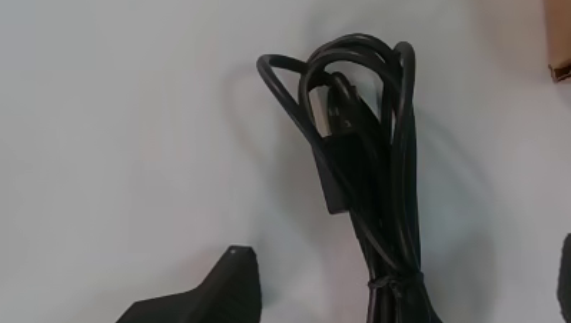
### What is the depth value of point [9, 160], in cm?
15.5 centimetres

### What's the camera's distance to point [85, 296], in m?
0.155 metres

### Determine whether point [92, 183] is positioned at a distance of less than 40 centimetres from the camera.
yes

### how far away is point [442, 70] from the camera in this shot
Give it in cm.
17.9 centimetres

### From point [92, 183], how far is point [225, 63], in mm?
44 millimetres

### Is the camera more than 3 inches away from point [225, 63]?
yes

